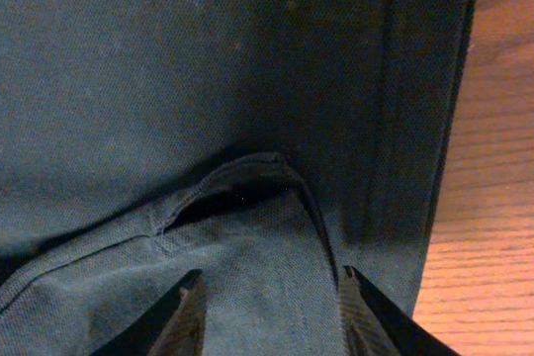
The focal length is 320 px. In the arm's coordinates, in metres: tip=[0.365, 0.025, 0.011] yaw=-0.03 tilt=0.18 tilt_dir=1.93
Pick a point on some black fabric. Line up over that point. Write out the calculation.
Black fabric: pixel (120, 94)
Spot straight below the gripper: (274, 258)
Gap right in the image ≈ -0.051 m
Gap up in the image ≈ 0.057 m
Image right, in the arm's axes = (cos(yaw), sin(yaw)) = (cos(-0.03), sin(-0.03)) = (1.000, -0.030)
Image up, in the arm's axes = (-sin(yaw), cos(yaw)) = (0.030, 1.000)
Move = gap right × image right + gap up × image up = -0.051 × (1.000, -0.030) + 0.057 × (0.030, 1.000) = (-0.049, 0.059) m
Target = tip + move = (0.365, 0.025) + (-0.049, 0.059) = (0.316, 0.084) m
Length of the move = √((-0.049)² + 0.059²) = 0.077 m
Lined up to begin with (within 0.02 m)? 0.077 ≥ 0.02, so no
